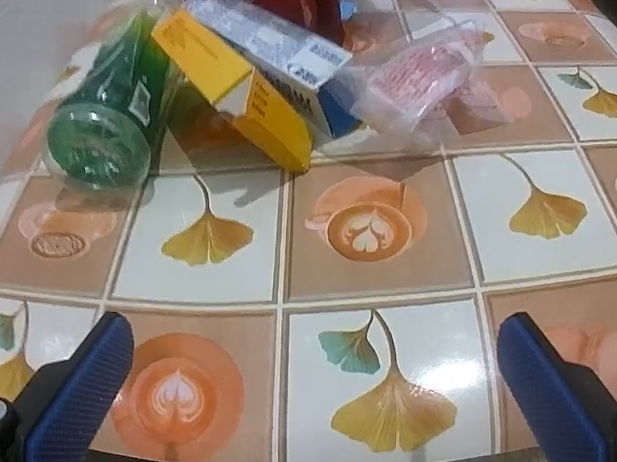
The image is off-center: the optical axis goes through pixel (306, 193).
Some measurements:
Write the position of the green plastic bottle relative to the camera as x, y, z, in m, using the axes x right, y down, z forward. (-0.117, -0.035, 0.235)
